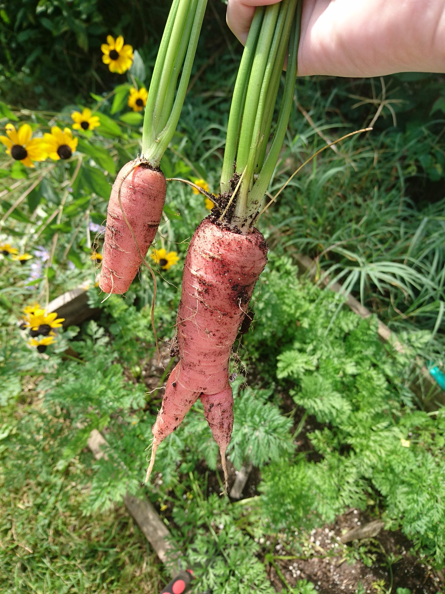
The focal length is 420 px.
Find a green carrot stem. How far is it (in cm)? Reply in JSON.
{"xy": [240, 102], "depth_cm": 26.4}
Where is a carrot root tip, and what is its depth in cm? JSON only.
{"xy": [152, 460], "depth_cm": 33.2}
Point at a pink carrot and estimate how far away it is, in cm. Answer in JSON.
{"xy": [139, 217], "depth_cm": 29.8}
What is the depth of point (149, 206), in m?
0.294
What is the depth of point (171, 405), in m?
0.340
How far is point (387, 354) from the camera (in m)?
0.449
